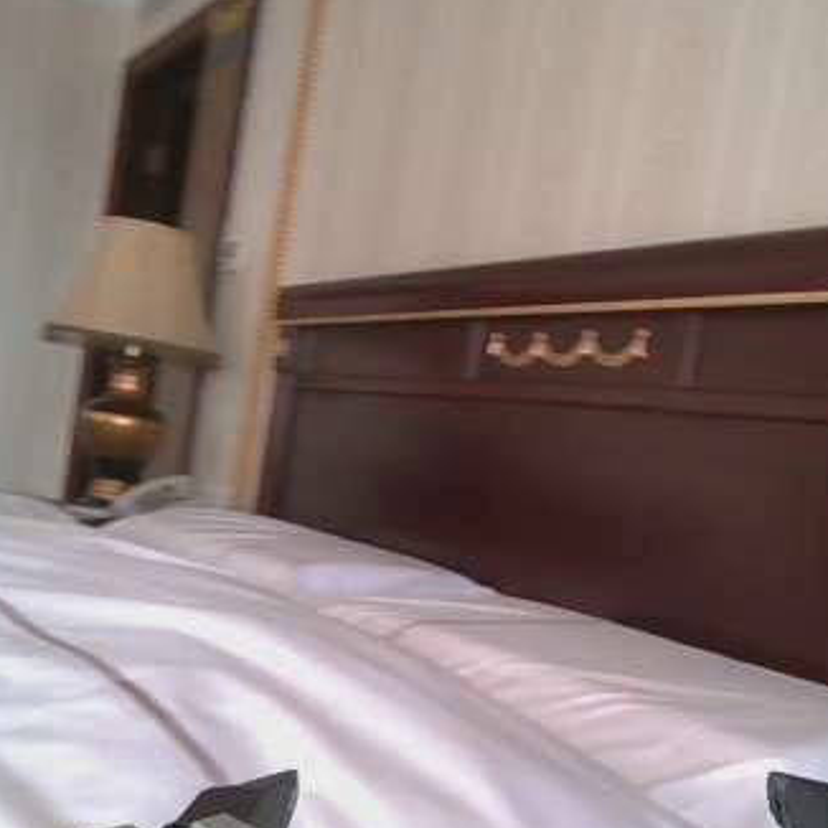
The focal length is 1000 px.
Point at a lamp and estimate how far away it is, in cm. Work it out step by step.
Pixel: (130, 308)
Opposite edges: (102, 220), (157, 442)
Apparent size = √((157 - 102)² + (442 - 220)²) = 229 px
Actual size ≈ 55.4 cm
Depth = focal length · actual size / apparent size = 1000 · 55.4 / 229 = 241.9 cm
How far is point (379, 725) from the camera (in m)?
0.49
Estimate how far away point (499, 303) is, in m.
1.59
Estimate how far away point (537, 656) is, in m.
0.92
